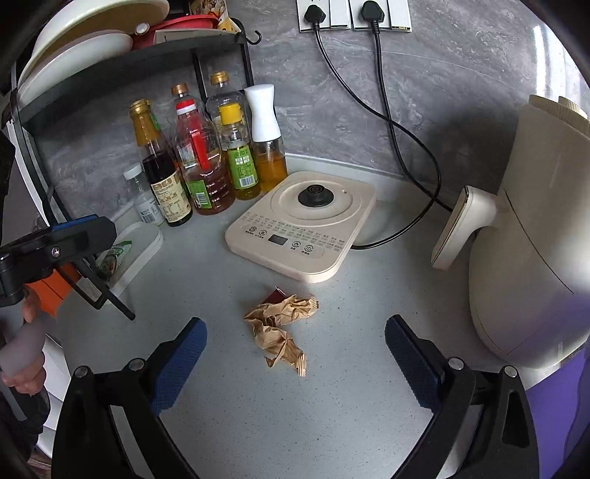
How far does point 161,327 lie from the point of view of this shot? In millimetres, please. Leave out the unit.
245

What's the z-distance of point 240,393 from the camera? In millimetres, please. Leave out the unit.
187

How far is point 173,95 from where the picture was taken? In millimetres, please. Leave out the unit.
318

